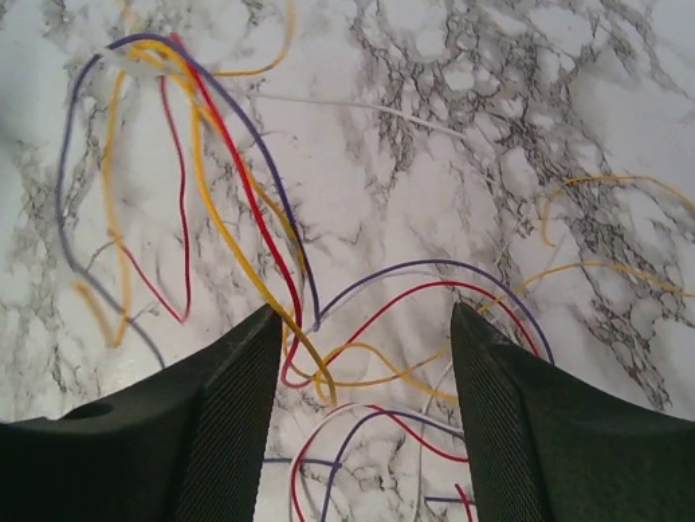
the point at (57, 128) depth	39.1 centimeters
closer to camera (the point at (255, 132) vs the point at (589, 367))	The point at (589, 367)
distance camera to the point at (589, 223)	31.4 centimeters
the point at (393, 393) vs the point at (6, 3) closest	The point at (393, 393)
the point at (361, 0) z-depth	42.5 centimeters
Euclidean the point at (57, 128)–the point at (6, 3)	17.0 centimeters
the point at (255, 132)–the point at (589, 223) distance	23.0 centimeters
